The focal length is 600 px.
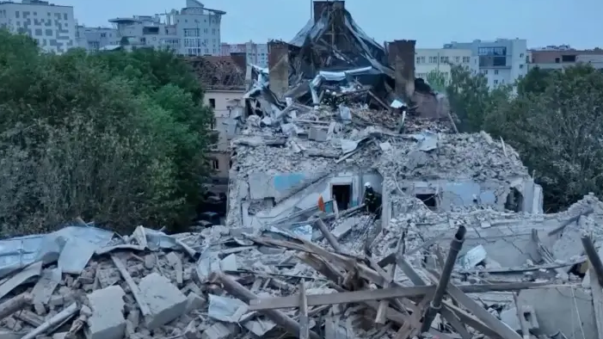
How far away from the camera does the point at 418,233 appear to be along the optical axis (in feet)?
29.4

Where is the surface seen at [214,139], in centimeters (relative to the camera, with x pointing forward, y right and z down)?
(2810, -398, -136)

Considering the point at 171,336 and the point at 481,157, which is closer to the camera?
the point at 171,336

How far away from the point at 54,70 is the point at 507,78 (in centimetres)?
5268

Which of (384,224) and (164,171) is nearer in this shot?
(384,224)

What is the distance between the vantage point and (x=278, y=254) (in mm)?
8659

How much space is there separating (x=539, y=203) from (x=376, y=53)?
13673mm

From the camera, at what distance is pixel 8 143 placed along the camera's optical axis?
14159mm

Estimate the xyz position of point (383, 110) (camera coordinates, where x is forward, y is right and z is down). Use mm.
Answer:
(20246, 2762, -1988)

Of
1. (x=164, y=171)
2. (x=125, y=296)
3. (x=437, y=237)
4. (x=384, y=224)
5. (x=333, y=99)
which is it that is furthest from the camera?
(x=333, y=99)

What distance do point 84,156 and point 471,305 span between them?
1159 centimetres

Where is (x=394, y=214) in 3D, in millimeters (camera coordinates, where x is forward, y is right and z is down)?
(10653, 1656, 803)

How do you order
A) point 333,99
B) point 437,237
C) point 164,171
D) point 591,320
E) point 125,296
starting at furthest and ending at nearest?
point 333,99 > point 164,171 > point 437,237 > point 125,296 > point 591,320

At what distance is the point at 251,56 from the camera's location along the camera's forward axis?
55266mm

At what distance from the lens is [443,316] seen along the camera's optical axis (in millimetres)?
5776

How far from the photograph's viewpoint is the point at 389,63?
77.0ft

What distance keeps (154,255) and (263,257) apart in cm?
148

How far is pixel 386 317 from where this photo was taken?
5744 millimetres

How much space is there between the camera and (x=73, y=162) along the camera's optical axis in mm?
14207

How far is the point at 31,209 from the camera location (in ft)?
45.7

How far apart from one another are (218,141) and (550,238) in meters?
22.0

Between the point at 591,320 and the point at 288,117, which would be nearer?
the point at 591,320

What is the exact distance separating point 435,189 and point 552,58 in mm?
47269
